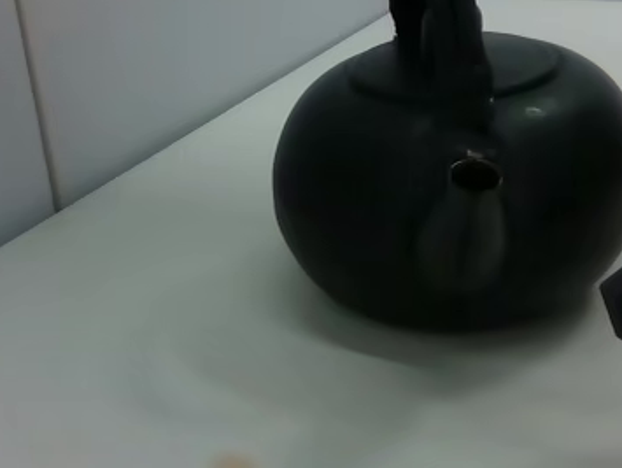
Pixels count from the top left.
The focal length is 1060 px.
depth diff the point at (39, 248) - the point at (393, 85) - 0.12 m
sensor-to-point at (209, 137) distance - 0.59 m
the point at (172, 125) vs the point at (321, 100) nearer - The point at (321, 100)
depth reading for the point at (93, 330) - 0.41 m
